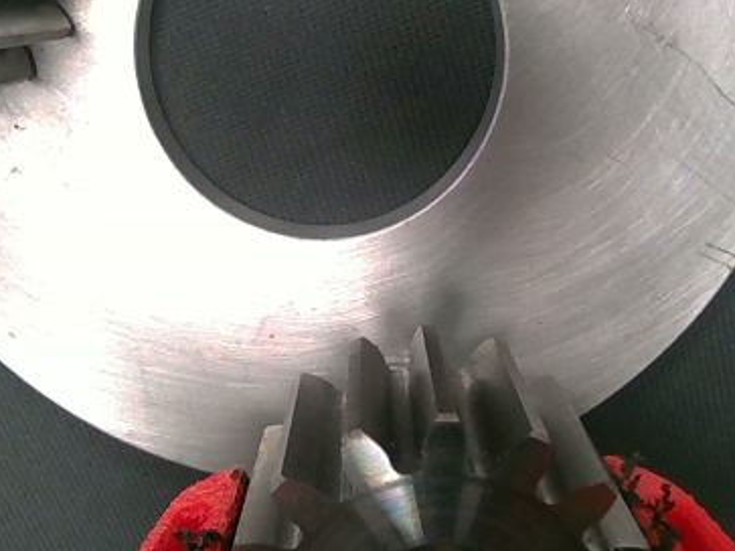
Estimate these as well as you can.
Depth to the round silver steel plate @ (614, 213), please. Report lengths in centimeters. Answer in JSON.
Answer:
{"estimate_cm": 11.4}
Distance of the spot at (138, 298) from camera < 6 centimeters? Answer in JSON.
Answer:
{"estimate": false}
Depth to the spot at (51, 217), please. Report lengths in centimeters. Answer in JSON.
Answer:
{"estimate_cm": 11.3}
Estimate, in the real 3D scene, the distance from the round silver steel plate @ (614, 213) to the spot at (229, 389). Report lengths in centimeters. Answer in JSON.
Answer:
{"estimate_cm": 6.5}
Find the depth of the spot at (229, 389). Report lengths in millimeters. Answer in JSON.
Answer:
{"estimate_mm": 123}
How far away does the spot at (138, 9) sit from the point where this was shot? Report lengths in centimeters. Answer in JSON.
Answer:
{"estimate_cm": 10.4}
